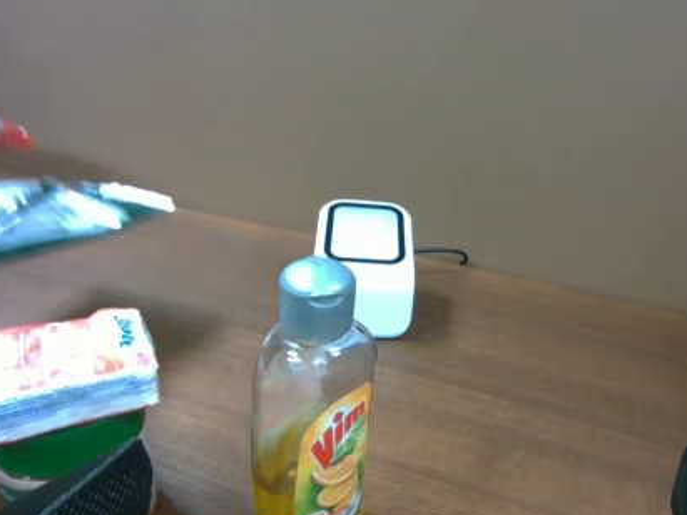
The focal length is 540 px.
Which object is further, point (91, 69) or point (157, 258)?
point (91, 69)

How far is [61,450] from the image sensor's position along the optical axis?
0.253m

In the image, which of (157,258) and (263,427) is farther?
(157,258)

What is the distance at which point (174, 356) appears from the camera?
17.49 inches

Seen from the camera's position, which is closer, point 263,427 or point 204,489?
point 263,427

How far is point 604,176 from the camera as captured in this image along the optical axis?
53.4cm

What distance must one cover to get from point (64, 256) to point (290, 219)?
250mm

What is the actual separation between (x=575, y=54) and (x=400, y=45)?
6.99 inches

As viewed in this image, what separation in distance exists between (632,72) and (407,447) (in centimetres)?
40.3

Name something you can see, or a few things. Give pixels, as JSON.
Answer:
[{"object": "scanner", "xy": [366, 268]}]

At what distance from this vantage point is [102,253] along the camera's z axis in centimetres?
61.5

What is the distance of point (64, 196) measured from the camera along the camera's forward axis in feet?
1.296

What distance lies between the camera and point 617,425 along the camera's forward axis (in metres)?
0.380

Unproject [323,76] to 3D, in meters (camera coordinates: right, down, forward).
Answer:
(-0.020, -0.201, 0.615)

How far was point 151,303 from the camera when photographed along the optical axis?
0.521 m

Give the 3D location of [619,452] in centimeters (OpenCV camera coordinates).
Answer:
(19.4, 13.7, 35.5)

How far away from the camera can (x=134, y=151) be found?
76.2cm

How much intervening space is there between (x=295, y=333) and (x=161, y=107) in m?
0.575
